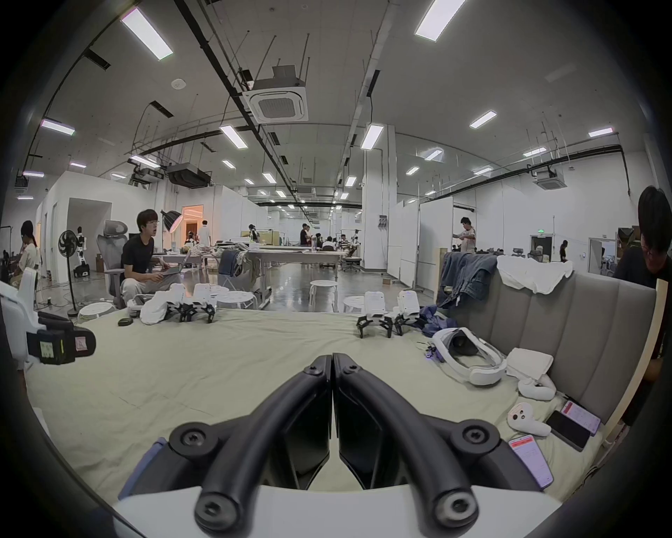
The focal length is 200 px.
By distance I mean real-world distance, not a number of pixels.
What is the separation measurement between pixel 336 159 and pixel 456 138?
4720 millimetres

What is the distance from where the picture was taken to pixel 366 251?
610.6 cm

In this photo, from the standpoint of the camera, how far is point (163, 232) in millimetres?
5148

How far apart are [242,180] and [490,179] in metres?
9.70

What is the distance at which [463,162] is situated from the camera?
6.27 meters

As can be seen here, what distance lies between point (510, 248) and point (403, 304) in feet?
23.02

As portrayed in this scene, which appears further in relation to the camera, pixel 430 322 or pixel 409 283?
pixel 409 283

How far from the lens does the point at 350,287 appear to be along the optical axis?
4.24 m

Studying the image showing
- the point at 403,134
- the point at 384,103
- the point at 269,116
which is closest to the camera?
the point at 269,116

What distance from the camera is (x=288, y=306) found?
284.5cm

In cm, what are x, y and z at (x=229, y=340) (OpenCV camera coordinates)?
(-42.4, 28.2, 68.7)

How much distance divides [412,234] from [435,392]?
381.5 centimetres

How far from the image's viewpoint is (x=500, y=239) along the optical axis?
549.9 cm

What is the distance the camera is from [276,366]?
0.56 m

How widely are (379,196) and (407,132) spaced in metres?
2.81

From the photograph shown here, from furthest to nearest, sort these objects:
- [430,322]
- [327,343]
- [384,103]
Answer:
[384,103] > [430,322] > [327,343]

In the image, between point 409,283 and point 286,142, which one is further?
point 286,142

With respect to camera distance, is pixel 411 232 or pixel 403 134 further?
pixel 403 134

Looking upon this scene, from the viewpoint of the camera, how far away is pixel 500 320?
1.916 ft

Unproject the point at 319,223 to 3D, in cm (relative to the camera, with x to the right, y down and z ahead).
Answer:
(-66.2, -176.3, 756.9)

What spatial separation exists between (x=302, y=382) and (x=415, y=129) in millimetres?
7729

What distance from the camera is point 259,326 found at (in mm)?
854

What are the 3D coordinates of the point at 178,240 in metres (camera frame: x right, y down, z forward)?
(-5.833, -1.071, 5.805)
